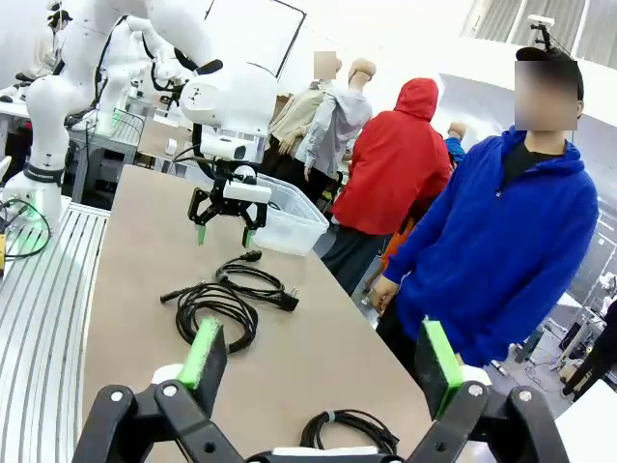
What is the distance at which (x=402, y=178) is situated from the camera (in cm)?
189.8

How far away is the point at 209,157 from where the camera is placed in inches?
23.01

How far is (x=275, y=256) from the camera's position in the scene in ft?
3.005

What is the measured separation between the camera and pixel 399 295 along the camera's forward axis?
1.009 meters

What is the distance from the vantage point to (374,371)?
0.630 metres

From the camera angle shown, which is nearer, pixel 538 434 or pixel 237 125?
pixel 538 434

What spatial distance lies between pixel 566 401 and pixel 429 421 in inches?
138.18

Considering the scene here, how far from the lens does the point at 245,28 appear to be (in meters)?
3.489

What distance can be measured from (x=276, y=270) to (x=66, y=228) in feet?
2.019

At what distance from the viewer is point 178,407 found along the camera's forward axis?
86 millimetres

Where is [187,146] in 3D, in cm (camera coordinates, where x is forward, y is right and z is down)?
(222.8, -81.1, -57.5)

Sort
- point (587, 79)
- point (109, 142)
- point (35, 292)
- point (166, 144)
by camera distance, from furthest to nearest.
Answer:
point (587, 79), point (166, 144), point (109, 142), point (35, 292)

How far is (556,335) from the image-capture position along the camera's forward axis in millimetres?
3587

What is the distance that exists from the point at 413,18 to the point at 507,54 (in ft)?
4.973

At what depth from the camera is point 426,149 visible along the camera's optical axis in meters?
1.870

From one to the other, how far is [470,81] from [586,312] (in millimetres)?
3312

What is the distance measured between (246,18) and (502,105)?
3199 millimetres

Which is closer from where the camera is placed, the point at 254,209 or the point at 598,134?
the point at 254,209

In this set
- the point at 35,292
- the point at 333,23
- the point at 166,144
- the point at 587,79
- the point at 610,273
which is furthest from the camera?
the point at 333,23

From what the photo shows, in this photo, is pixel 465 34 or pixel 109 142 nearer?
pixel 109 142

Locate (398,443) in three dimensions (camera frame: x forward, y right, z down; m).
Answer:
(0.450, 0.135, 0.317)

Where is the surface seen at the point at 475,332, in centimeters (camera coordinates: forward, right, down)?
(77.4, 41.2, 24.7)

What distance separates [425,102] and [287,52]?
8.679ft
